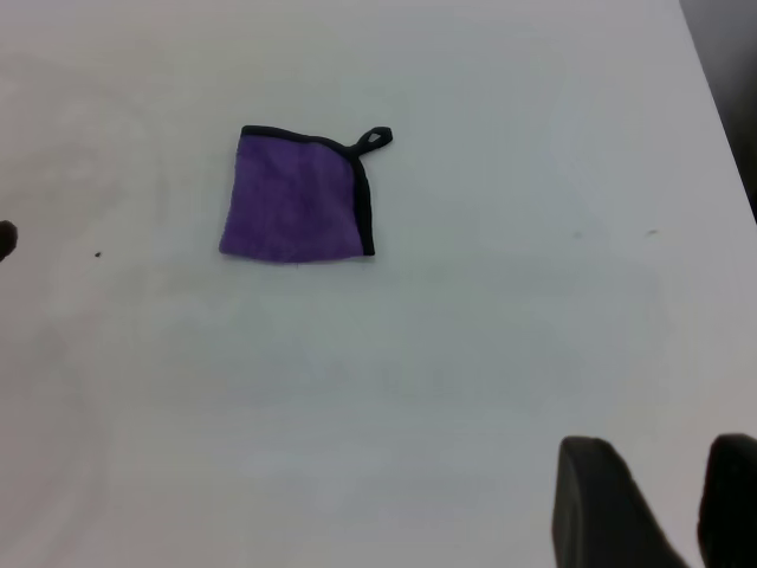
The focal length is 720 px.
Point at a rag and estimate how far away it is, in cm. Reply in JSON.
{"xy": [297, 195], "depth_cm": 58.3}
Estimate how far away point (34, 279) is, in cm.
54.7
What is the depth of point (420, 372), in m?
0.51
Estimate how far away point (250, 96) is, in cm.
64.8
